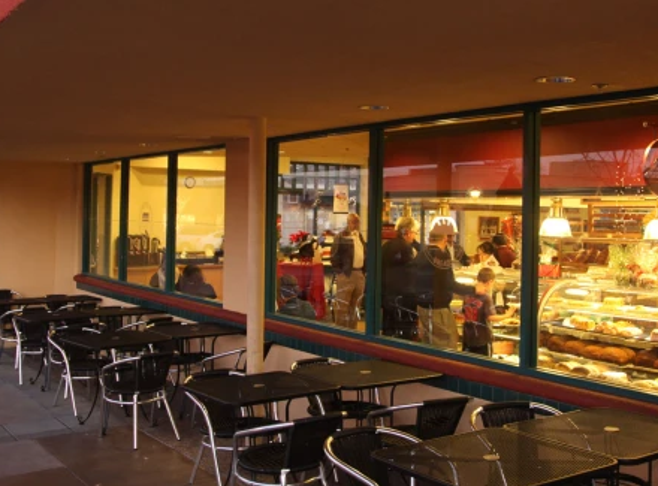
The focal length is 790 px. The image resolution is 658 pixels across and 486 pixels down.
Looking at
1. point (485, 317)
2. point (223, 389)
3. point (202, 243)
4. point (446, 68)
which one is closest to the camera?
point (446, 68)

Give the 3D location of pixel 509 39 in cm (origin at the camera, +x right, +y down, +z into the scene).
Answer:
(89, -101, 395)

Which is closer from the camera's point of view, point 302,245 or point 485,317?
point 485,317

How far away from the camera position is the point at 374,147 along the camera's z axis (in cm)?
772

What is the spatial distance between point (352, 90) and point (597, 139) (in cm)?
186

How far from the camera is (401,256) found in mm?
7662

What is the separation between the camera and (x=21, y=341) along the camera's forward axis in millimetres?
9594

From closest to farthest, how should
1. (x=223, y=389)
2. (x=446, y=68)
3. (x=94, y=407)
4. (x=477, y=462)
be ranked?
(x=477, y=462)
(x=446, y=68)
(x=223, y=389)
(x=94, y=407)

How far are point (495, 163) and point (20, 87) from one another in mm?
3768

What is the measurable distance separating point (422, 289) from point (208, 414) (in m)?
2.52

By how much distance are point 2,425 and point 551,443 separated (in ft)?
17.6

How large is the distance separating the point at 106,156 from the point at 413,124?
6.30 m

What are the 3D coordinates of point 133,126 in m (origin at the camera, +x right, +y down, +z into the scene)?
(-1.99, -1.19, 7.95)

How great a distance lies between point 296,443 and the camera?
188 inches

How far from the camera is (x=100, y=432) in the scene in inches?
287

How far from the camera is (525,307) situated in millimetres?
6232

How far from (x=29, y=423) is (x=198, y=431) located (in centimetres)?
167

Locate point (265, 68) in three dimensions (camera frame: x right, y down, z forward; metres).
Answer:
(-0.39, -1.06, 4.75)

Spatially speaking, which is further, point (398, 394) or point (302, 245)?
point (302, 245)

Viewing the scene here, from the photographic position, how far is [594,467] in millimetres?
3881

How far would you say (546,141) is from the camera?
6.14 m

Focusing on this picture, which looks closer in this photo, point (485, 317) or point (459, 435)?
point (459, 435)

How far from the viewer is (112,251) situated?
1297 cm
